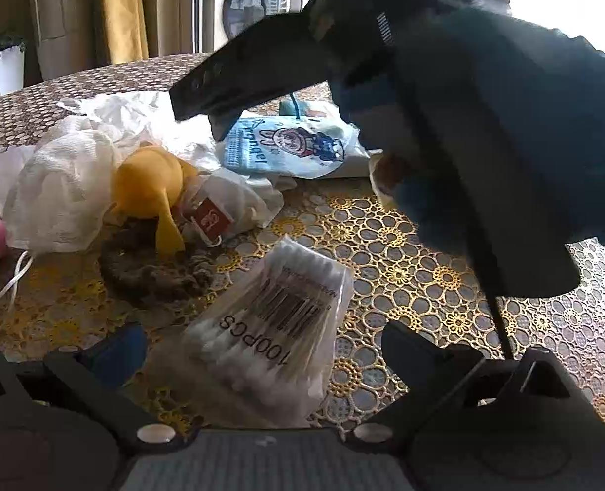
Between the point at x=123, y=161 and the point at x=4, y=35, the one more in the foreground is the point at x=123, y=161.
The actual distance between the point at x=303, y=220 and the point at x=184, y=33 is close to 147.6 cm.
With the point at x=181, y=107 set to zero depth, the point at x=184, y=33 sits at 114.7 cm.
The z-distance from the camera to the point at x=66, y=479 is 4.0 cm.
The distance of the point at x=4, y=35 from the point at x=66, y=479 is about 175.1 cm.
The point at x=397, y=334 and the point at x=303, y=220 differ in depth, and the closer of them is the point at x=397, y=334.
Between the point at x=397, y=334 and the point at x=123, y=161, the distance is 16.6 cm.
